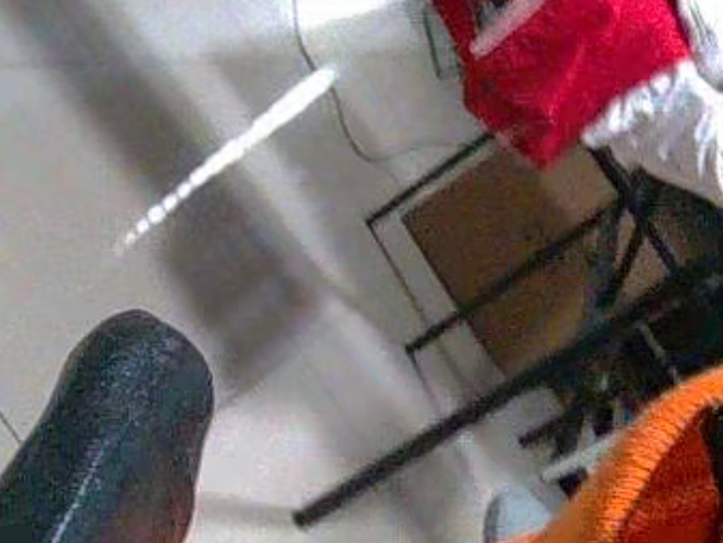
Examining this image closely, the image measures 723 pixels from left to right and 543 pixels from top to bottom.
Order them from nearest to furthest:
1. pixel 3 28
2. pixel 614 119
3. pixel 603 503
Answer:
1. pixel 603 503
2. pixel 614 119
3. pixel 3 28

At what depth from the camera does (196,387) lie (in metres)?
0.099

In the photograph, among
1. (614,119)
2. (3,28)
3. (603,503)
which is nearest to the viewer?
(603,503)

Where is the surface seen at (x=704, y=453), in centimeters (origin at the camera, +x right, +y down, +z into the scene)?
(4.0, 2.1, 9.8)

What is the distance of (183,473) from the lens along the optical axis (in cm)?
9.3

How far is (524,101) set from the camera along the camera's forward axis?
79.6 cm

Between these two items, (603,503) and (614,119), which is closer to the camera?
(603,503)

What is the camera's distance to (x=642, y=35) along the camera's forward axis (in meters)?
0.799

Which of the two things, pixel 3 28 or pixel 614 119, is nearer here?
pixel 614 119

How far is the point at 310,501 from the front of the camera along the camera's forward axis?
3.776 ft

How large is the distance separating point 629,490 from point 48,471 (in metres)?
0.059

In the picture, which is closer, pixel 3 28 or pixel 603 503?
pixel 603 503

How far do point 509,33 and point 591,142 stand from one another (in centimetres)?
12.8

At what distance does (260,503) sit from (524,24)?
2.122 feet

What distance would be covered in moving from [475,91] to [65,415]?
0.803 m

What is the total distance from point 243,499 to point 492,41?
24.07 inches

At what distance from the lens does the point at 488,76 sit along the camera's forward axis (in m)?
0.823

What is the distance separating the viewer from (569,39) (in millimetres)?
789

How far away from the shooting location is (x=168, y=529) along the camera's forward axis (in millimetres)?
87

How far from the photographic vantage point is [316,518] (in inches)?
43.97

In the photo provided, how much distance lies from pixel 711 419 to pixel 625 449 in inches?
0.42

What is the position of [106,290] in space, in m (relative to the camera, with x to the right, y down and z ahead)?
(-0.304, 0.025, 1.041)

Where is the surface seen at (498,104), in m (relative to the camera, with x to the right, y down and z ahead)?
(0.130, -0.157, 0.825)
